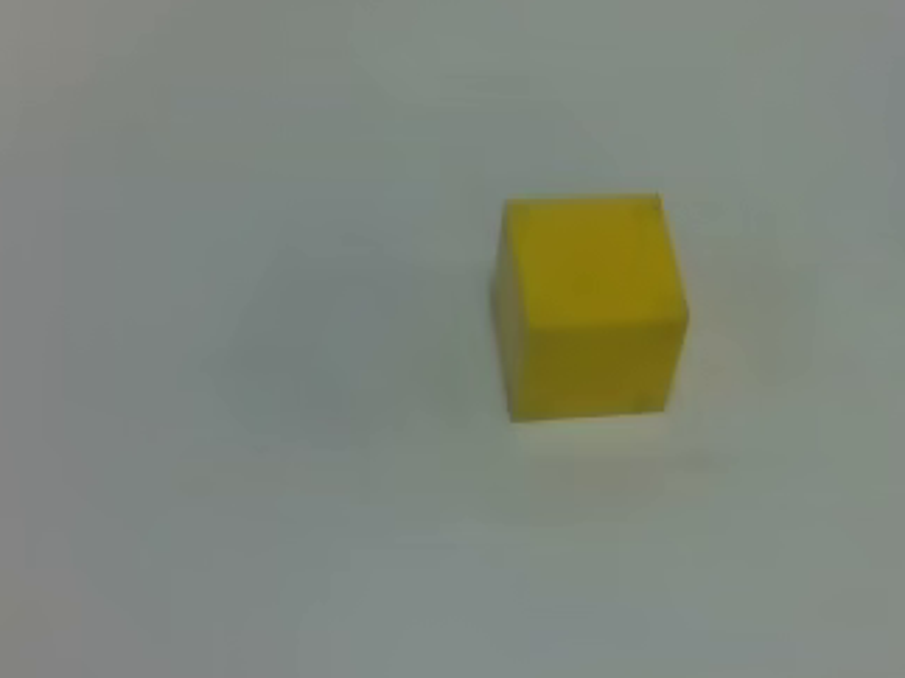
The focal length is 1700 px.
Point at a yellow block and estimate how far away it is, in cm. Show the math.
Pixel: (589, 306)
Edge pixels: (584, 198), (595, 419)
Size in pixels = sqrt((595 - 584)^2 + (419 - 198)^2) = 221 px
Physical size: about 5.2 cm
Depth = focal length * physical size / size in pixels = 1700 * 5.2 / 221 = 40.0 cm
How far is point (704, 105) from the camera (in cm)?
46.0
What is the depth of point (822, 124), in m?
0.46
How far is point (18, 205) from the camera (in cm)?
43.2
